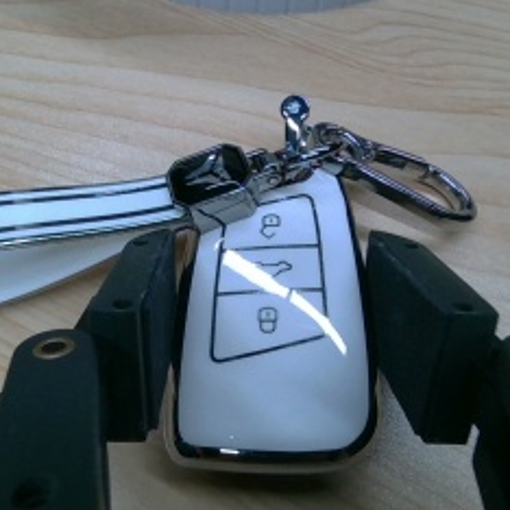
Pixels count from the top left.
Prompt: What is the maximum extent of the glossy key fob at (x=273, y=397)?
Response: I'd say 5.5 centimeters.

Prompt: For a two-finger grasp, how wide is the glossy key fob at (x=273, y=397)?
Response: That'd be about 3.3 centimeters.

